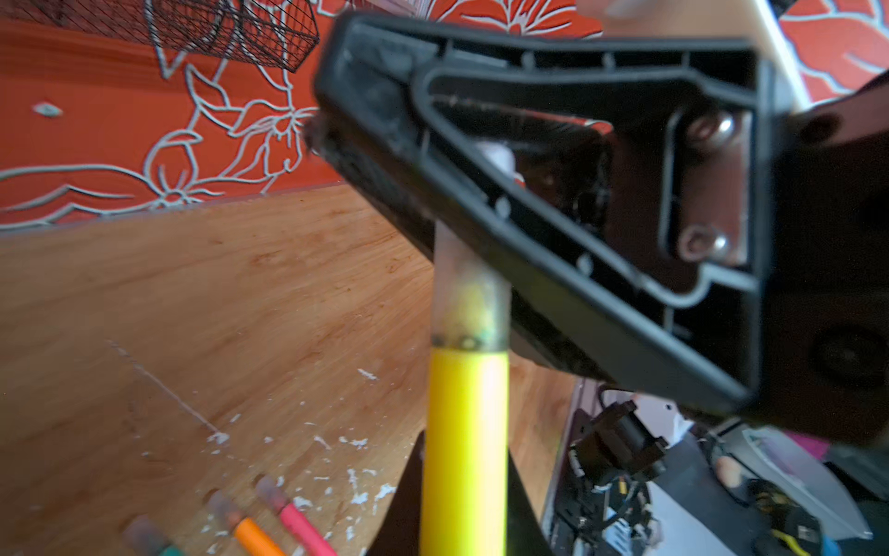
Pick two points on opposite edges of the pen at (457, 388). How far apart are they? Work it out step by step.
True span ≈ 1.4 cm
Edges: (428, 388), (508, 390)
Span in pixels = √((508 − 428)² + (390 − 388)²) = 80 px
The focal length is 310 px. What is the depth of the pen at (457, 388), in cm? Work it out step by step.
Depth = focal length × true span ÷ span in pixels = 310 × 1.4 ÷ 80 = 5.4 cm
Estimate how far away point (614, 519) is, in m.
0.451
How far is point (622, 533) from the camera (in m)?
0.444
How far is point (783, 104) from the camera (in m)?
0.061
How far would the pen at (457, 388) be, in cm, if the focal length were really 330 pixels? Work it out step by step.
Depth = focal length × true span ÷ span in pixels = 330 × 1.4 ÷ 80 = 5.8 cm
